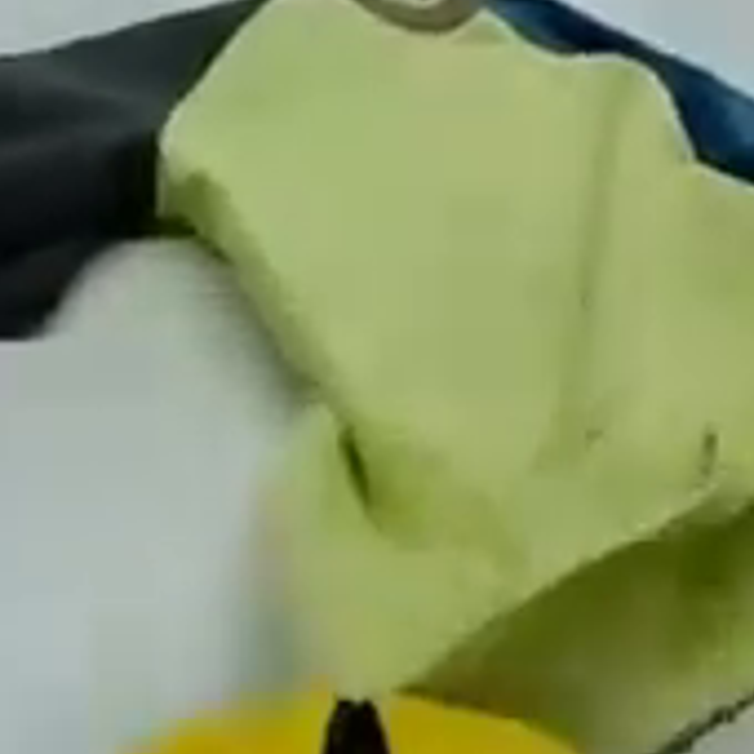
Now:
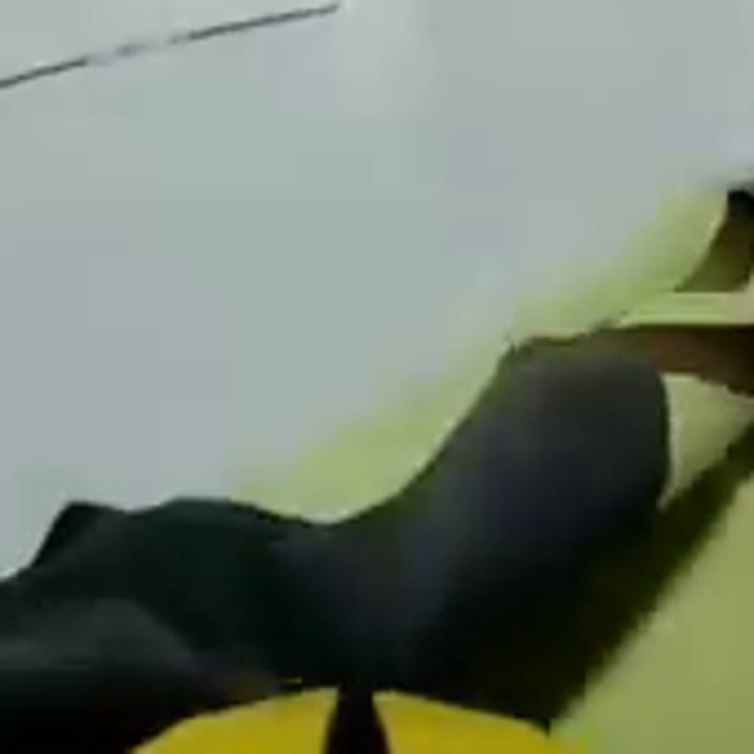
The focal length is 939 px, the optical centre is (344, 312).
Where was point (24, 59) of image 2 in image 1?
out of view
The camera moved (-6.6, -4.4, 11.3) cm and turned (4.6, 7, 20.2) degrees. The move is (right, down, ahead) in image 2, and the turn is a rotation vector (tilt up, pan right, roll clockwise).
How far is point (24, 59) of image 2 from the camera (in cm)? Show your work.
In image 1: out of view, so can't triangulate
Depth by eye ≈ 43.4 cm
